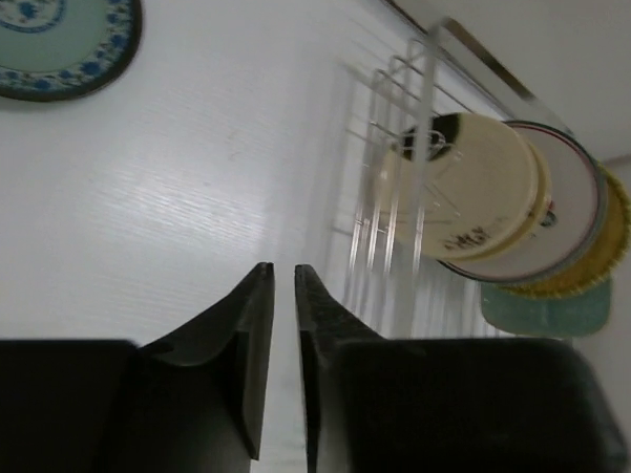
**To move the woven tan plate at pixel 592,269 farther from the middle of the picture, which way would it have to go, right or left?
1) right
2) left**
1) right

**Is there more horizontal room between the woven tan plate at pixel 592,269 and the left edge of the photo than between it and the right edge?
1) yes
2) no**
1) yes

